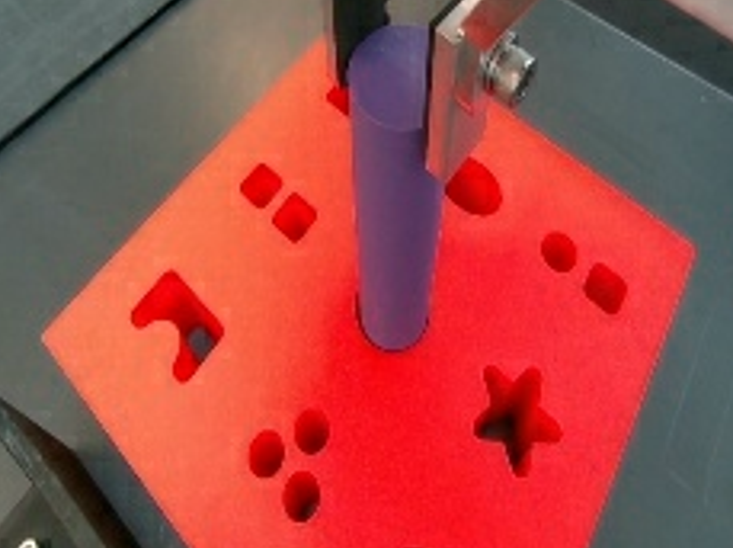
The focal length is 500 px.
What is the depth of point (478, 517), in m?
0.20
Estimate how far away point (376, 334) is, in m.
0.22
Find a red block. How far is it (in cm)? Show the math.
Location: (222, 350)
Endpoints: (110, 263), (620, 455)
Span in pixels = sqrt((620 - 110)^2 + (455 - 263)^2) = 545 px
True span ≈ 24.3 cm
Distance = focal length * true span / span in pixels = 500 * 24.3 / 545 = 22.3 cm
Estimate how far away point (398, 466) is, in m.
0.21
